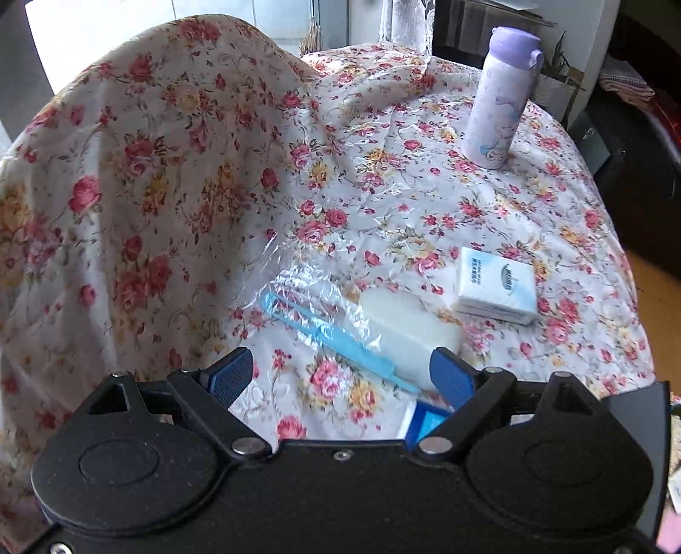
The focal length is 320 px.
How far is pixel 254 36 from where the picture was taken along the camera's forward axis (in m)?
0.282

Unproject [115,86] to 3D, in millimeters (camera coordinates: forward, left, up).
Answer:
(146, 157, 132)

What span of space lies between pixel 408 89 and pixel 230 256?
1.237ft

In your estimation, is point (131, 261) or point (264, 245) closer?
point (131, 261)

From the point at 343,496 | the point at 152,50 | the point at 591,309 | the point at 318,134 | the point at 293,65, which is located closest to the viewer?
the point at 343,496

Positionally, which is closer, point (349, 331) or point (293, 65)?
point (349, 331)

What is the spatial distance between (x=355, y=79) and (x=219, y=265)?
1.119ft

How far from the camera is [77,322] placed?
135 millimetres

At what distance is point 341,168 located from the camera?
1.056 ft

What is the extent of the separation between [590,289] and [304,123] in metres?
0.352

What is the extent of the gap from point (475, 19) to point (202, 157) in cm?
68.6

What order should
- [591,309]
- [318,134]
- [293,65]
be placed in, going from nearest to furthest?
1. [591,309]
2. [318,134]
3. [293,65]

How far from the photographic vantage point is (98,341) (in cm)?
14.5

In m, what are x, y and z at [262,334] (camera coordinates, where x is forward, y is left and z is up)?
(0.240, 0.062, -0.044)

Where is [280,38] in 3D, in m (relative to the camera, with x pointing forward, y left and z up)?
(0.977, 0.246, 0.940)

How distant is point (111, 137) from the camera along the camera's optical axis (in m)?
0.149

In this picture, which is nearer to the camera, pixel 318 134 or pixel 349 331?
pixel 349 331

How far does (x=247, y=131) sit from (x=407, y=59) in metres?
0.371

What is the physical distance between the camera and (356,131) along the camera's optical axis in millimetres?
386

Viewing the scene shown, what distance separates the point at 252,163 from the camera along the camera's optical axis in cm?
28.2

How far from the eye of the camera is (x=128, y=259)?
0.170m

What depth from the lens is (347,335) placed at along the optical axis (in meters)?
0.222

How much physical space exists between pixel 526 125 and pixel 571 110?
2.111 ft
